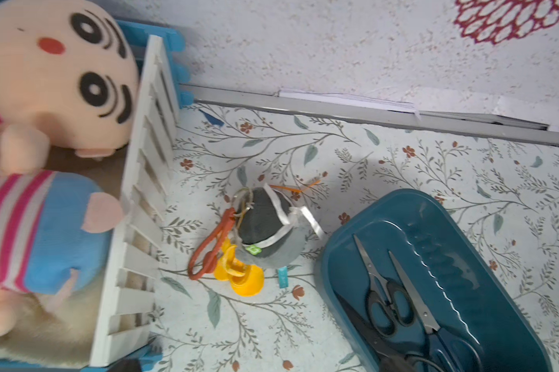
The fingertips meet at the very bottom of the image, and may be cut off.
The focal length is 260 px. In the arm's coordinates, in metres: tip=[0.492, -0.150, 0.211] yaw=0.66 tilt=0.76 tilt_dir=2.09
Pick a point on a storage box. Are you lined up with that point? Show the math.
Storage box: at (515, 368)
Where the gripper would land if it went straight down: (243, 326)
Error right in the picture ≈ 0.285 m
Error up in the picture ≈ -0.039 m
Picture right, in the arm's axes = (cos(yaw), sin(yaw)) = (cos(0.66), sin(0.66)) = (0.790, 0.613)
Picture up, in the arm's axes = (-sin(yaw), cos(yaw)) = (-0.613, 0.790)
Move = error right × picture right + error up × picture up = 0.285 × (0.790, 0.613) + (-0.039) × (-0.613, 0.790) = (0.249, 0.144) m
Target = tip + move = (0.492, -0.150) + (0.249, 0.144) = (0.741, -0.006) m
Distance to move = √(0.249² + 0.144²) = 0.288 m
Lined up (within 0.02 m)? 0.288 ≥ 0.02, so no
